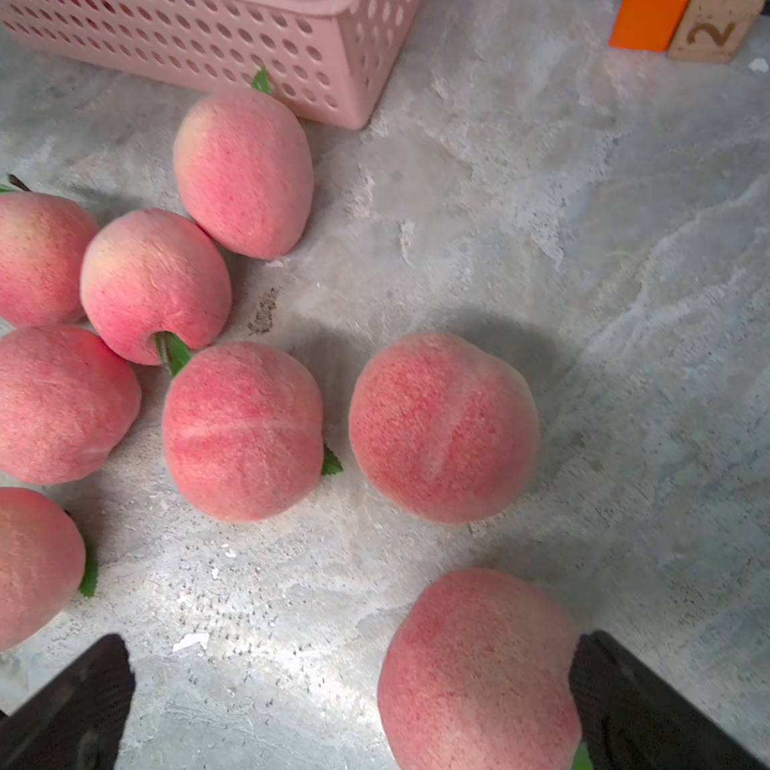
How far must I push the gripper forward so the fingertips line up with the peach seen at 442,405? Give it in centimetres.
8.4 centimetres ahead.
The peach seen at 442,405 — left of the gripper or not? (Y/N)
N
